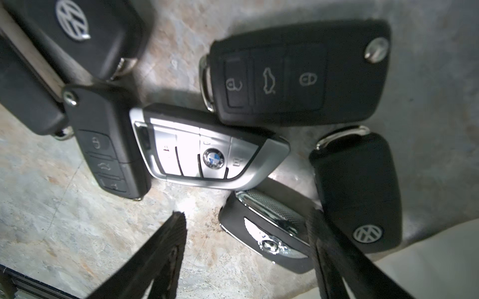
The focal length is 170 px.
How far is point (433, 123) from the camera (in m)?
0.08
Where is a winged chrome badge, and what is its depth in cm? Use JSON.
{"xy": [270, 244], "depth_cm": 9.9}
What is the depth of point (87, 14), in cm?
6.6
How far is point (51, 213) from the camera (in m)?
0.14
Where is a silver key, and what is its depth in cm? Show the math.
Location: (207, 155)
Endpoints: (135, 136), (278, 164)
Span in pixels = sqrt((278 - 135)^2 + (164 - 136)^2) = 146 px
Physical span ≈ 7.4 cm
Depth = focal length * physical span / span in pixels = 170 * 7.4 / 146 = 8.6 cm
